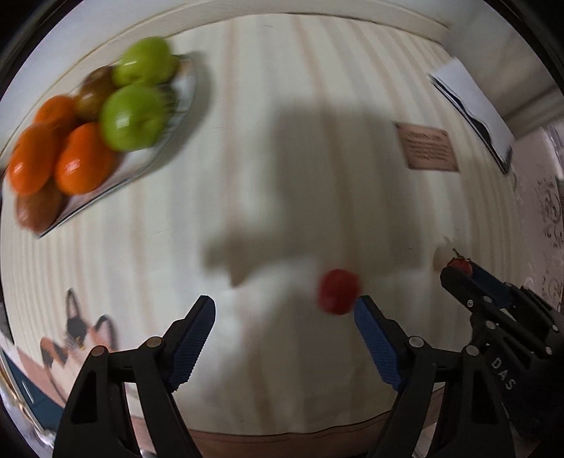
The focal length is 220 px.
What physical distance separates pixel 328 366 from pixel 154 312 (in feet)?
0.47

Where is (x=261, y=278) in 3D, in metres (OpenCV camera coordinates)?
(-0.015, 0.027, 0.147)

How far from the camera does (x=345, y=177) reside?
15.2 centimetres

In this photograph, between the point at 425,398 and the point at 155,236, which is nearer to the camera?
the point at 425,398

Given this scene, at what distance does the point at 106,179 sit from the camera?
0.14 m

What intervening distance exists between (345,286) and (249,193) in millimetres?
91

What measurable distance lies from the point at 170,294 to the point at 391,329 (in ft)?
0.48

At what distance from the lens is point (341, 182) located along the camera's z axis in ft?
0.50

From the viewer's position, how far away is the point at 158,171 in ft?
0.49

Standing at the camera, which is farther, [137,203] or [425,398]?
[137,203]

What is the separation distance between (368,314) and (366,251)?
0.207 feet

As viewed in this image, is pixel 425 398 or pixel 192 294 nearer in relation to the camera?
pixel 425 398

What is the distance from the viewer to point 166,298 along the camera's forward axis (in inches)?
5.69

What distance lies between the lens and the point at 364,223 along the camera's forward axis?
0.493 ft

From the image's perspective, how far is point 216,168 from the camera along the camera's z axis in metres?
0.15

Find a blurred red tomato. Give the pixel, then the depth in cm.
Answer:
(337, 291), 12.9 cm

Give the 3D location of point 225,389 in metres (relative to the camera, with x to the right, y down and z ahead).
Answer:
(-0.047, 0.123, 0.140)

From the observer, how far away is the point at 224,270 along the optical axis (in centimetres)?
14.6
